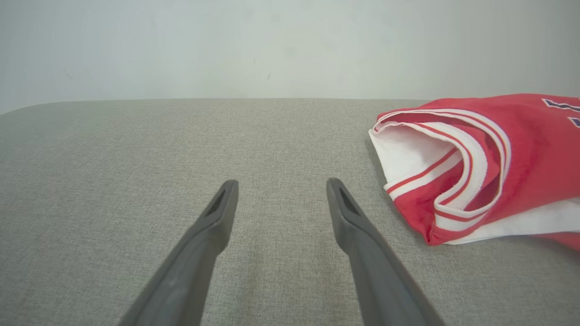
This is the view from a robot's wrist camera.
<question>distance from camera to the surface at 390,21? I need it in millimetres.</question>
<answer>432 mm.</answer>
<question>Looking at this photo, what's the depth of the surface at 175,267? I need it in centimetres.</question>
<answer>7.3 cm.</answer>
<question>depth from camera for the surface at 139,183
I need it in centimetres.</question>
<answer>20.1 cm.</answer>
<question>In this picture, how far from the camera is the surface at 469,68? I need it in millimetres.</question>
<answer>452 mm.</answer>
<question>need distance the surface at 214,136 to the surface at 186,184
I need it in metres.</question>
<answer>0.085 m.</answer>
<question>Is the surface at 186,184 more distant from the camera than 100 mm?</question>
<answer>Yes.</answer>
